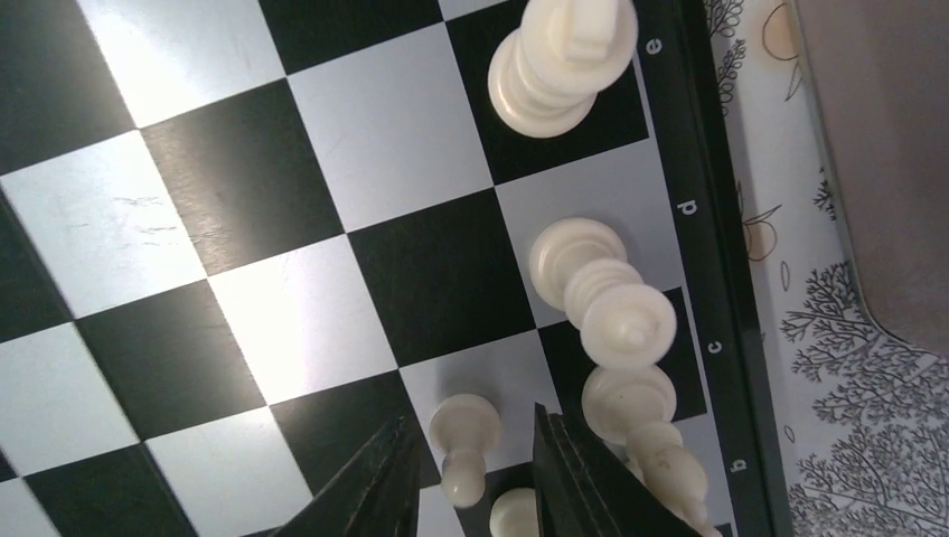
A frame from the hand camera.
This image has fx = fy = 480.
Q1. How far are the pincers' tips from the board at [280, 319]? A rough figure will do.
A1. 51 mm

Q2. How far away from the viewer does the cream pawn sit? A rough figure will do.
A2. 96 mm

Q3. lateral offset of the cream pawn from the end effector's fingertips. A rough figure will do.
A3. left: 5 mm

